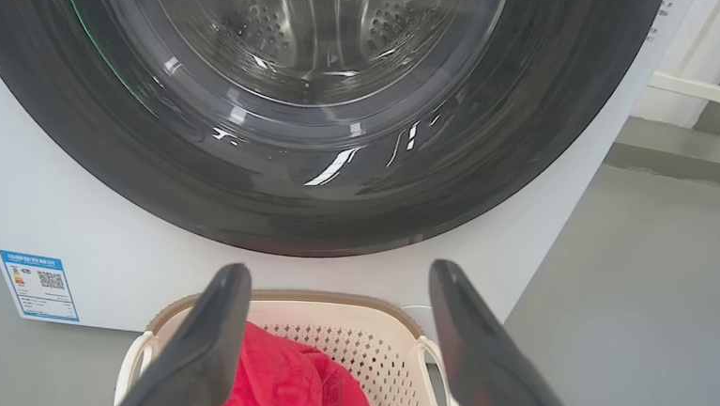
Q1. Looking at this photo, what's the depth of the point at x=202, y=75, in centimetres?
A1. Roughly 39.1 cm.

Q2. How far is the point at x=8, y=187 from me, looking through this camera, in centimetres?
A2. Roughly 41.7 cm.

Q3. How far is the point at x=145, y=216 from me, looking through this camera, in centimetres?
A3. Roughly 44.3 cm.

Q4. Could you estimate how far the point at x=209, y=178 is from the camera, in centimetres?
A4. Roughly 38.3 cm.

Q5. For this image, is the camera closer to the point at x=76, y=288 or not, when compared with the point at x=476, y=33? Answer yes or no.
A5. No.

Q6. If I'm looking through this camera, how far away is the point at x=19, y=212, in centimetres?
A6. Roughly 43.6 cm.

